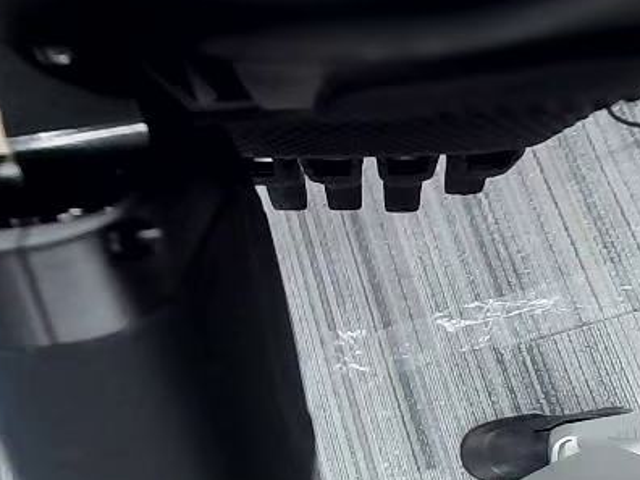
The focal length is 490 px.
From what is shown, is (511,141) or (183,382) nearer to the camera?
(183,382)

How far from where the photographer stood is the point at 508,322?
2.022 feet

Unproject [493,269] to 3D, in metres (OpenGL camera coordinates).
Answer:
(0.232, -0.039, -0.638)

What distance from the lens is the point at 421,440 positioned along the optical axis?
61.6 cm

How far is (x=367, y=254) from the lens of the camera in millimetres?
695

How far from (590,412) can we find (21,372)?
0.655 meters

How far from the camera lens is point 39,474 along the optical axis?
0.055 metres

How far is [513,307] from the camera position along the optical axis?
0.619 metres

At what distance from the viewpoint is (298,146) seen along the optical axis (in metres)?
0.080

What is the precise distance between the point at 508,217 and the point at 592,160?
0.128 m

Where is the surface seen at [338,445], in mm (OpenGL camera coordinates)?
(25, -279, -644)

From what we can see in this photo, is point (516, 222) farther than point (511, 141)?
Yes

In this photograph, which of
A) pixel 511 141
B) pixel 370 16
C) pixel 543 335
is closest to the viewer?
pixel 370 16

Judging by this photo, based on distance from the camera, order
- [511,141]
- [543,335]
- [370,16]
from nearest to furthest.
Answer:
[370,16] → [511,141] → [543,335]

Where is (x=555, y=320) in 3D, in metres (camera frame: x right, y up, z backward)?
(0.299, -0.103, -0.600)

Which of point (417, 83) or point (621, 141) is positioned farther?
point (621, 141)

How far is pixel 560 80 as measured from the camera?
62mm

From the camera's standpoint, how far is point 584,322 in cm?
58.9

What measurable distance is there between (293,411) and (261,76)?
0.162 ft

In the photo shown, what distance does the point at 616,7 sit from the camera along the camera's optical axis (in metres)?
0.054

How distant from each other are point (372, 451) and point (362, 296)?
20.9 cm

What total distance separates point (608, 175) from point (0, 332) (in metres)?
0.705

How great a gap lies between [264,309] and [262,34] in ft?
0.117
